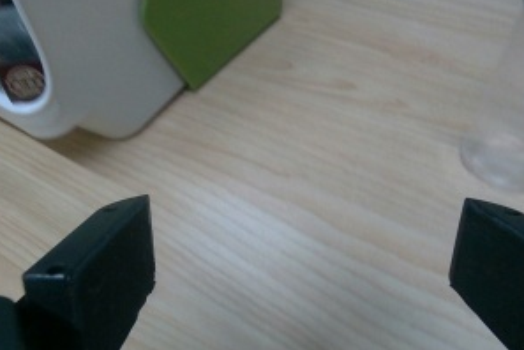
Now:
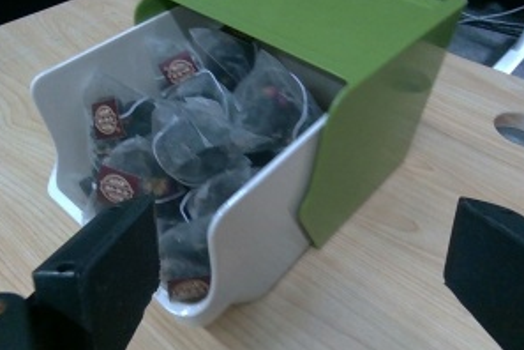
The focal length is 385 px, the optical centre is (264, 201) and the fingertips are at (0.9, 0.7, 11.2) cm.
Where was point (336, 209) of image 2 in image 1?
[207, 50]
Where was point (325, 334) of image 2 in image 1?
[199, 154]
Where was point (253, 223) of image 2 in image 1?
[75, 3]
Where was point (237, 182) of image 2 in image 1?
out of view
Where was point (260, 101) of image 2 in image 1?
out of view
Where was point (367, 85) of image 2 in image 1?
out of view
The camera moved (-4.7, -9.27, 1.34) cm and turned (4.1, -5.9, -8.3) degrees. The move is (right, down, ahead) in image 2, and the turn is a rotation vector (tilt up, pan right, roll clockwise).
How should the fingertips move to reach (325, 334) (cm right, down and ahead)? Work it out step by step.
Same point in image 1: (199, 154)
Lens distortion: small
With the camera's turn undone = (199, 154) rotated by (-4.1, 5.9, 8.3) degrees = (245, 176)
Shift in y = 176 − 334 = -158 px
Pixels from centre = 176 − 201 = -25 px
Depth = (focal length × move down − pixels from centre × move ahead) / shift = (385 × (-9.27) − (-25) × 1.34) / (-158) = (-3568.95 − (-33.5)) / (-158) = -3535.45 / (-158) = 22.4 cm
Right of the camera = (x − centre x) × depth / focal length = (325 − 264) × 22.4 / 385 = 3.5 cm
Down from the camera = (y − centre y) × depth / focal length = (334 − 201) × 22.4 / 385 = 7.7 cm
Offset = (right, down, depth) − fingertips = (3.5, 7.7, 22.4) − (0.9, 0.7, 11.2) = (2.6, 7.0, 11.2) cm
Between the fingers? no
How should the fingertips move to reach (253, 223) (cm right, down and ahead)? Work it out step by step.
Same point in image 1: (75, 3)
Lens distortion: small
With the camera's turn undone = (75, 3) rotated by (-4.1, 5.9, 8.3) degrees = (153, 23)
Shift in y = 23 − 223 = -200 px
Pixels from centre = 23 − 201 = -178 px
Depth = (focal length × move down − pixels from centre × move ahead) / shift = (385 × (-9.27) − (-178) × 1.34) / (-200) = (-3568.95 − (-238.52)) / (-200) = -3330.43 / (-200) = 16.7 cm
Right of the camera = (x − centre x) × depth / focal length = (253 − 264) × 16.7 / 385 = -0.5 cm
Down from the camera = (y − centre y) × depth / focal length = (223 − 201) × 16.7 / 385 = 1.0 cm
Offset = (right, down, depth) − fingertips = (-0.5, 1.0, 16.7) − (0.9, 0.7, 11.2) = (-1.4, 0.3, 5.5) cm
Between the fingers? no
